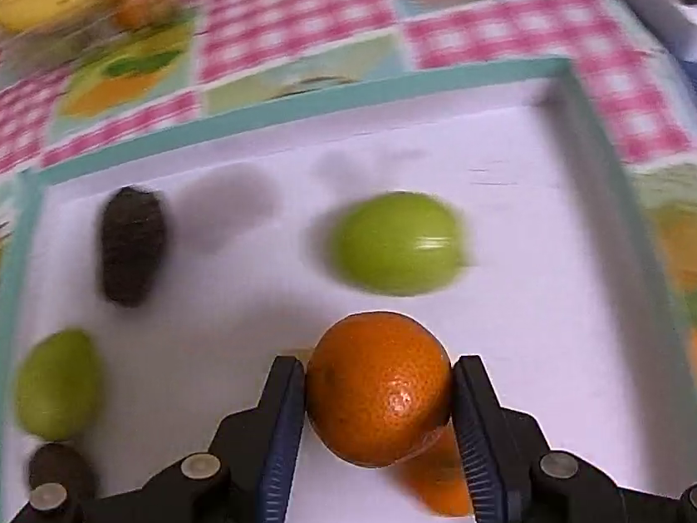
Input: open gripper how much for the green apple? Reply in plain English.
Output: A gripper closing on the green apple needs an opening of about 2.0 inches.
Input: Estimate the distance that separates the green apple at (x=400, y=243) and the green pear at (x=60, y=384). Reply in plain English.
Output: In the real scene, the green apple and the green pear are separated by 5.8 inches, point to point.
Input: What distance separates the green apple from the camera? Reply in plain English.
Output: The estimated depth of the green apple from the camera is 6.9 inches.
Input: Tell me which of the green pear and the tray is more distant from the lens. Reply in plain English.
Output: Given the green pear and the tray, the farther one from the lens is the tray.
